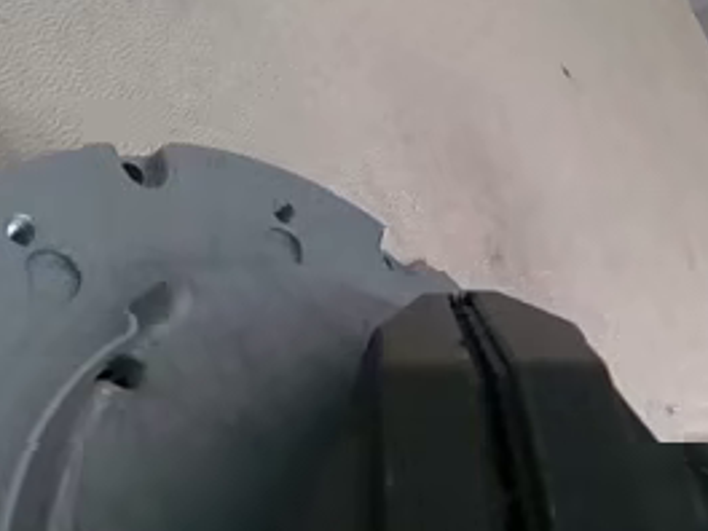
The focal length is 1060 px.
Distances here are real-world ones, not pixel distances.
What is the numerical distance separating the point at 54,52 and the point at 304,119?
67mm

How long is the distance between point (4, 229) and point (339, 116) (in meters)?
0.16

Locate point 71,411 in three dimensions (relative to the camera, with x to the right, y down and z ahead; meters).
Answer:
(-0.023, 0.012, 0.088)

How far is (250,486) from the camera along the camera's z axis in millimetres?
94

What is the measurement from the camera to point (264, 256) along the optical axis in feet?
0.36

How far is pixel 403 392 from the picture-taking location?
0.267 ft

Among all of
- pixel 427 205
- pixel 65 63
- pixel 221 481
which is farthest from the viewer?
pixel 427 205

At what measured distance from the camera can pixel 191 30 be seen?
21.2 centimetres

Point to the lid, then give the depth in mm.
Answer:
[60, 470], 85 mm

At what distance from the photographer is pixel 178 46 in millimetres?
207

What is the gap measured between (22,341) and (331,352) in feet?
0.10

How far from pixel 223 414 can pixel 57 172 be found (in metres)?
0.03

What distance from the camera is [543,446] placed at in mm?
69

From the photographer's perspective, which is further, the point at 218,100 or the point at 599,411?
the point at 218,100

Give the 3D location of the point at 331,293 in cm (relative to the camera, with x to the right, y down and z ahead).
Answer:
(-0.2, 0.3, 11.2)

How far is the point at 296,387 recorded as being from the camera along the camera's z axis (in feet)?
0.34

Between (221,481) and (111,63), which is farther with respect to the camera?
(111,63)

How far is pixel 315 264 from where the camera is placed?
0.11 metres
